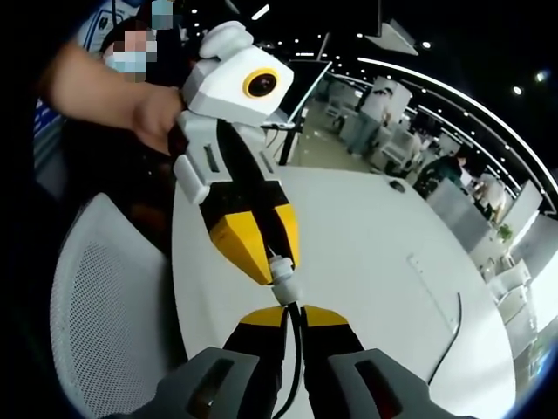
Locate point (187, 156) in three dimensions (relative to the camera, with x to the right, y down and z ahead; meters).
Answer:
(-0.064, -0.039, 0.102)

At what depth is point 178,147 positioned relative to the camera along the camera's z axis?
0.345 ft

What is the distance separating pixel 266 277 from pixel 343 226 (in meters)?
0.402

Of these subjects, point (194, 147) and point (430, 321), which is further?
point (430, 321)

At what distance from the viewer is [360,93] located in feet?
12.470

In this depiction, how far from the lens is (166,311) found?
226mm

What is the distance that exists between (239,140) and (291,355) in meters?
0.287

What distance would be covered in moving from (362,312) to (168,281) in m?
0.368

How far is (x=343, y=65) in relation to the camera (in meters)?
3.745

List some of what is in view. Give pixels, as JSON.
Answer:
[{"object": "mesh chair", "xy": [97, 298]}]

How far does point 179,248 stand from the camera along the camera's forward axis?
0.299m

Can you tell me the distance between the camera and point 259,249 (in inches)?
4.31

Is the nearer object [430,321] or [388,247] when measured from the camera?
[430,321]

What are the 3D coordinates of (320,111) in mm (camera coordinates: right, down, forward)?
(861, -2767, 4241)

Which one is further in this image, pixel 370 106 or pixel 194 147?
pixel 370 106

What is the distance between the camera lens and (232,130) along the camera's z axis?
0.457ft

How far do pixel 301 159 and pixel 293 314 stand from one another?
2.544 m

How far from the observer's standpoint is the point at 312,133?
3.459m
